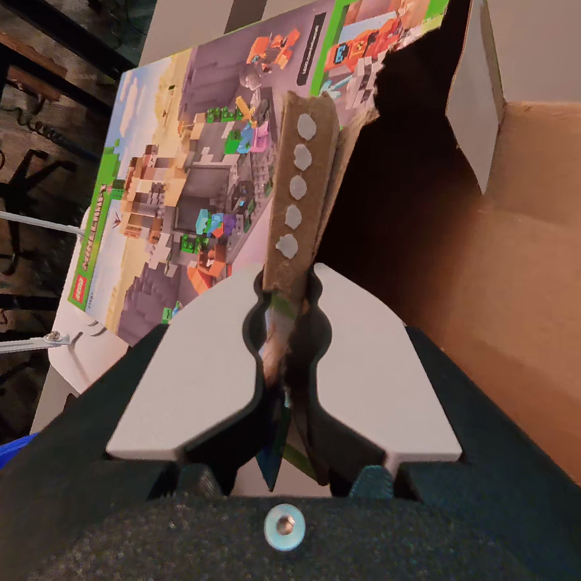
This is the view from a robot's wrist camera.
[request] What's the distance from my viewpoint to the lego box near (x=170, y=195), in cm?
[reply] 21 cm
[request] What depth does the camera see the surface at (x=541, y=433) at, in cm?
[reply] 17 cm
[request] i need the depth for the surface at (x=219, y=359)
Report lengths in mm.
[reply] 82 mm
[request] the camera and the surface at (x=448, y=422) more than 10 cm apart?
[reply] No
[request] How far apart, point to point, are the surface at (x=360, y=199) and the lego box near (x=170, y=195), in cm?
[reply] 12 cm
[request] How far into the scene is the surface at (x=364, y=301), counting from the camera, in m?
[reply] 0.10 m
